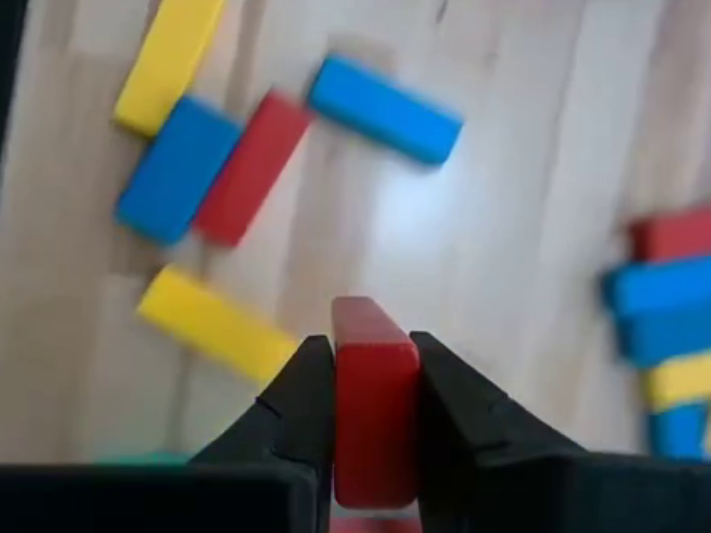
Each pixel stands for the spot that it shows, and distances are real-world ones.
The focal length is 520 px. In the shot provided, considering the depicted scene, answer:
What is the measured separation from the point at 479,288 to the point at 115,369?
193 millimetres

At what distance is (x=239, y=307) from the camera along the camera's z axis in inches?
9.59

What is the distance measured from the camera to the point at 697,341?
0.303 meters

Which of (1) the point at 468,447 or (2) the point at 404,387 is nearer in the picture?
(1) the point at 468,447

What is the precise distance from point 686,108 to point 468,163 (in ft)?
0.439

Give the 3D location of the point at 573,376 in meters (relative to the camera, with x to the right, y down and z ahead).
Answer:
(0.122, 0.062, 0.303)

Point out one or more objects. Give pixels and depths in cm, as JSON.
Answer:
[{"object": "red block", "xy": [374, 400], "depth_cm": 8.5}]

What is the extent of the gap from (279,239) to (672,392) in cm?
23.2

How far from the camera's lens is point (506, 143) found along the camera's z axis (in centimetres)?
28.5

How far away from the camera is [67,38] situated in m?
0.229

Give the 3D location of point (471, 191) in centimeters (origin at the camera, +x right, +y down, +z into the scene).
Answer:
(6.0, -3.9, 28.2)

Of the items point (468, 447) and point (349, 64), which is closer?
point (468, 447)

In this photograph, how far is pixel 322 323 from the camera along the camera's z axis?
26.7 centimetres

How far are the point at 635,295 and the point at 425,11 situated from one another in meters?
0.186

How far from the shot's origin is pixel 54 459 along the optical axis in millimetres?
239

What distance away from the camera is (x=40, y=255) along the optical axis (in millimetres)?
232

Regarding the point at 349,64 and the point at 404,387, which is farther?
the point at 349,64

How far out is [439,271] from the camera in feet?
0.920
